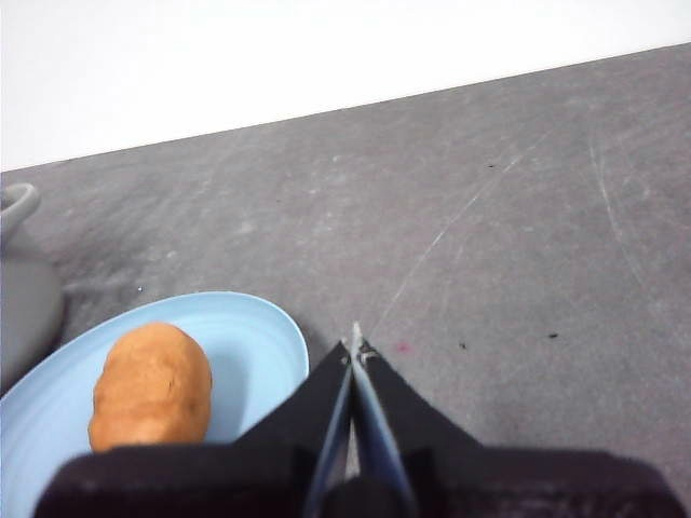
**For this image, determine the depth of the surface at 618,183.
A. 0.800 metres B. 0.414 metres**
B

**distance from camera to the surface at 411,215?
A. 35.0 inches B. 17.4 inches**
B

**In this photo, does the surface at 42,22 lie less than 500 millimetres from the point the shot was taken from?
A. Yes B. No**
B

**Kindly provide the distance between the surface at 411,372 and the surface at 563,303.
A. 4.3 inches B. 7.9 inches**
A

